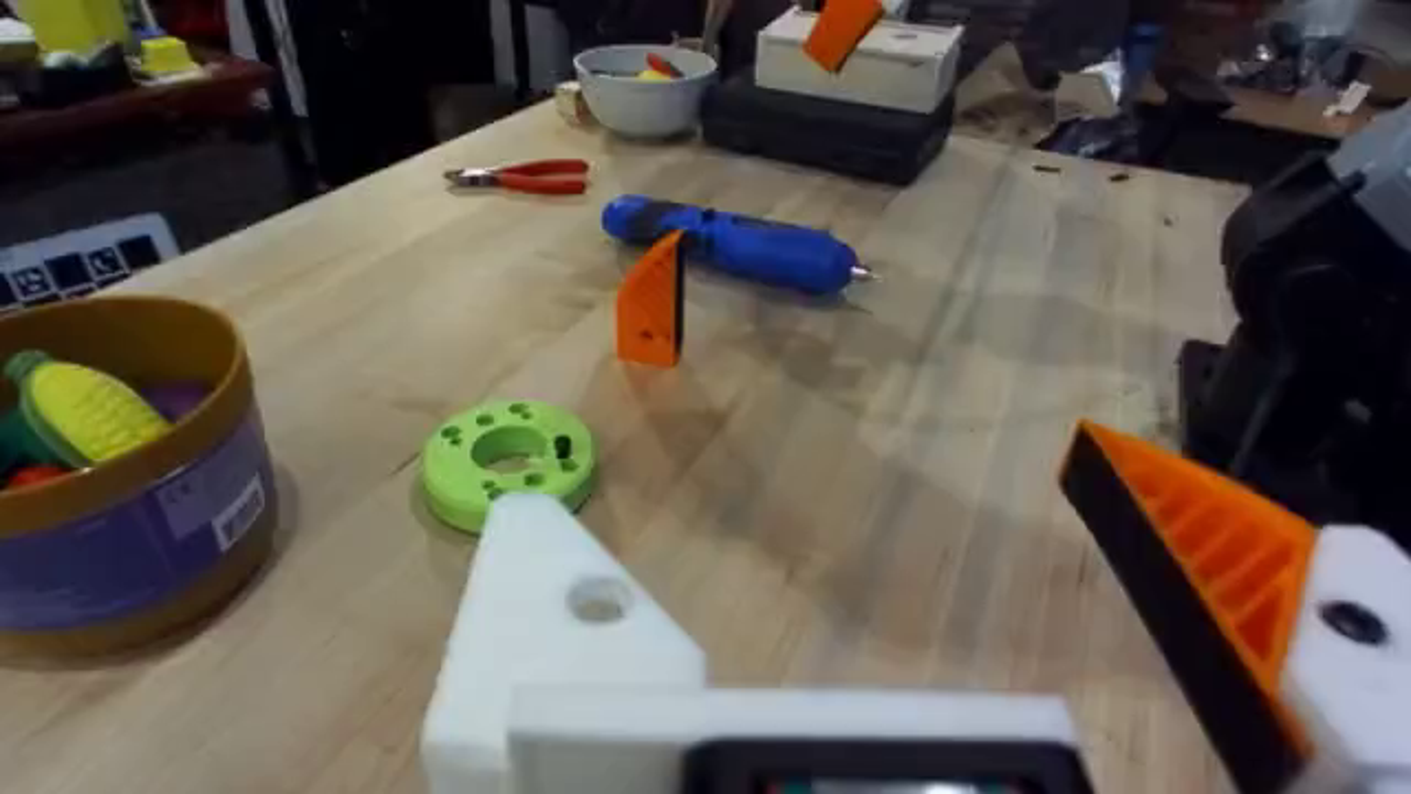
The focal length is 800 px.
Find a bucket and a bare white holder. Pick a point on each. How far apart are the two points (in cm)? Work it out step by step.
Bucket: pixel (133, 530), depth ≈ 29.7 cm
Bare white holder: pixel (561, 640), depth ≈ 12.5 cm
Offset in the image plane ≈ 18.9 cm
Depth offset = 29.7 − 12.5 = 17.2 cm
Total distance = √(offset in the image plane² + depth offset²) = √(18.9² + 17.2²) = 25.6 cm
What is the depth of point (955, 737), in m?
0.100
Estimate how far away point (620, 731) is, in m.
0.100
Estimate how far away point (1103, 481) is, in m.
0.178
